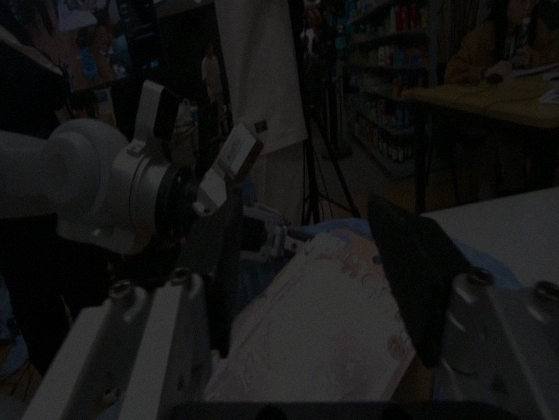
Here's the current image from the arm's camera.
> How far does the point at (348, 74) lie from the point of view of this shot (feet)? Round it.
15 feet
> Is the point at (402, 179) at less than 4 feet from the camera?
No
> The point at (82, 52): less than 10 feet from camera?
Yes
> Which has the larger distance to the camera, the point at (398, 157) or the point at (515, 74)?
The point at (398, 157)
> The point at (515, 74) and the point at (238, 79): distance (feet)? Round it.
5 feet
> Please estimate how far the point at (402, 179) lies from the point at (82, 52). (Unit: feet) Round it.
9 feet
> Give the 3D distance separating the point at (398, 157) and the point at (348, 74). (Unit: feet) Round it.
7 feet
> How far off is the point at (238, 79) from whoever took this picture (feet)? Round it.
3 feet
